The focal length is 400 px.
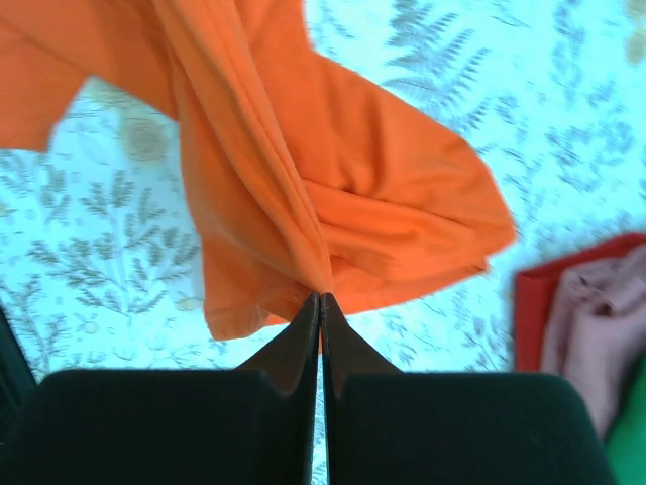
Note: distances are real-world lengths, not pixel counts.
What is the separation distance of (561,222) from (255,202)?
1.054ft

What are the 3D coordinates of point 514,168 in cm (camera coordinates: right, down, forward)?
(16.4, -6.7, 33.8)

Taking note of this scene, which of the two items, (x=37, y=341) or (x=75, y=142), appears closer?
(x=75, y=142)

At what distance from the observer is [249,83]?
6.69 inches

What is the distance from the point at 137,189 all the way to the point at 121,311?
0.09 metres

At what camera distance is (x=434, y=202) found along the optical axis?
302 mm

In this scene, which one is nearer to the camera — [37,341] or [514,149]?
[37,341]

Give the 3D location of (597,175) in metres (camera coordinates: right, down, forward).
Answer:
(0.255, -0.067, 0.365)

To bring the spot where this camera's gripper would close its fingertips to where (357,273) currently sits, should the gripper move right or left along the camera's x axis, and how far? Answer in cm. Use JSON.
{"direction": "right", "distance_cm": 2.7}

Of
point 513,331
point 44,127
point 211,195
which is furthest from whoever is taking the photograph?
point 513,331

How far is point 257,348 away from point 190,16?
238 mm

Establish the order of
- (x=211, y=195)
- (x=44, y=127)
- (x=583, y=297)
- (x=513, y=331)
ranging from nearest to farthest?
(x=211, y=195), (x=44, y=127), (x=583, y=297), (x=513, y=331)

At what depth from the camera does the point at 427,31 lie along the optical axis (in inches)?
11.11

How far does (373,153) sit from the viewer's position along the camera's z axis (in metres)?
0.28

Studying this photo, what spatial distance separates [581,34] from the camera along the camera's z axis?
0.32 m

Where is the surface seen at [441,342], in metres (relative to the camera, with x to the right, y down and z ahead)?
(0.112, 0.090, 0.374)

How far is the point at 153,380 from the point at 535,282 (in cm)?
38.4

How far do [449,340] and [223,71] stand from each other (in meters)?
0.31

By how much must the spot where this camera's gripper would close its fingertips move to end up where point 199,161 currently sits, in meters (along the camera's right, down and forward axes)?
(-0.057, -0.060, 0.038)

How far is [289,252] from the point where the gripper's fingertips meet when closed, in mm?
26

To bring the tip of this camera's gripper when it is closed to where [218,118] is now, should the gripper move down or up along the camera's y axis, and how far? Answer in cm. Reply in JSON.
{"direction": "up", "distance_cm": 7.4}

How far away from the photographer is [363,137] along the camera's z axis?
281 millimetres

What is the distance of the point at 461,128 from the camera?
31.3 centimetres

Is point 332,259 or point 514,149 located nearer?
point 332,259

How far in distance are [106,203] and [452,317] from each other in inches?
11.82

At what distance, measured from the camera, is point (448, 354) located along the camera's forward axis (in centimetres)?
38.1

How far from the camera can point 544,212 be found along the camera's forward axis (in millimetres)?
361
